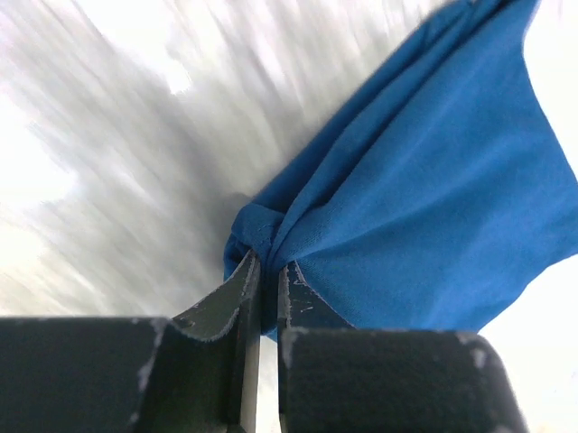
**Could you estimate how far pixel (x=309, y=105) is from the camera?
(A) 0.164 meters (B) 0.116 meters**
A

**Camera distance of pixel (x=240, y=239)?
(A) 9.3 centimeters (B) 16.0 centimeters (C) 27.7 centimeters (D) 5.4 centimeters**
B

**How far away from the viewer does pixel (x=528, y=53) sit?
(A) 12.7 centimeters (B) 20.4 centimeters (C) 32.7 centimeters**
B

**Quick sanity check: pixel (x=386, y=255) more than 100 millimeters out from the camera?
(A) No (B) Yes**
B

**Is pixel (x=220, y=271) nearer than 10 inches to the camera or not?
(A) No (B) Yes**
B

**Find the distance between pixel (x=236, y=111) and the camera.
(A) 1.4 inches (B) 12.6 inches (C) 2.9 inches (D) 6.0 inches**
D

